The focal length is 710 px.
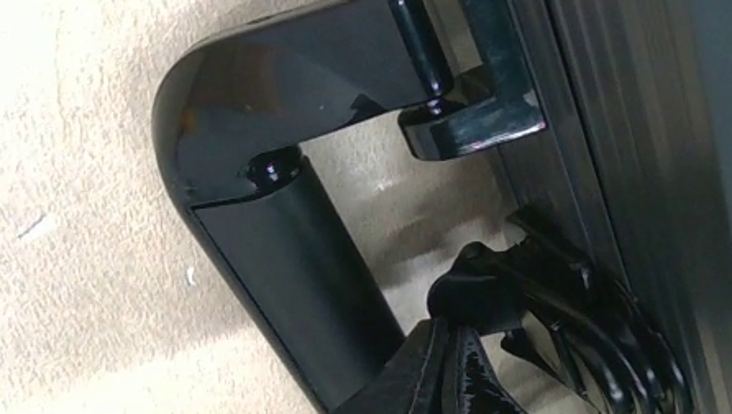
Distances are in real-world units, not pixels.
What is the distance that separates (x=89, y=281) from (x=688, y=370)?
4.44 inches

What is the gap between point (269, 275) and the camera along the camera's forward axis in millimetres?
136

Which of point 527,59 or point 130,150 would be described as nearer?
point 527,59

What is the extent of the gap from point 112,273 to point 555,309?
8.7 centimetres

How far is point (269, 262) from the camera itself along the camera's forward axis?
0.442 feet

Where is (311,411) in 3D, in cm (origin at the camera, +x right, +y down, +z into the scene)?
(-1.3, 4.9, 17.3)

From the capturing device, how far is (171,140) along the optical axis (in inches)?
4.90

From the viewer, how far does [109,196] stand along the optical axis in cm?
14.3

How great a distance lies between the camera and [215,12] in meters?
0.136

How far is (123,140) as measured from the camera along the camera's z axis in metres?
0.140

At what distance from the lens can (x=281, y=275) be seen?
13.6cm

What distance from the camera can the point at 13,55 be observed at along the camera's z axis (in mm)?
131

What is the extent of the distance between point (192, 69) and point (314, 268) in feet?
0.134

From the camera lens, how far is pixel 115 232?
0.146 m

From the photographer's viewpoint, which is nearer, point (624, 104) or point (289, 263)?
point (624, 104)

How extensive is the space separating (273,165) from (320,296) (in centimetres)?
2.8

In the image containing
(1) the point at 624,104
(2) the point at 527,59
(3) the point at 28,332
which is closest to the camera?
(1) the point at 624,104

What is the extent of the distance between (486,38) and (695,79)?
3.9 centimetres

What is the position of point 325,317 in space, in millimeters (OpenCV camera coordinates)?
(-7, 21, 140)

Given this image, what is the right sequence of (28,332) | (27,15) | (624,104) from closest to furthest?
(624,104) < (27,15) < (28,332)

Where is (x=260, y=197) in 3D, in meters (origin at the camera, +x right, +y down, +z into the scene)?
(-0.018, -0.001, 0.126)

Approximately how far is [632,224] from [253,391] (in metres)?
0.105

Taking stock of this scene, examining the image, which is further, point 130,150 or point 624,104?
point 130,150
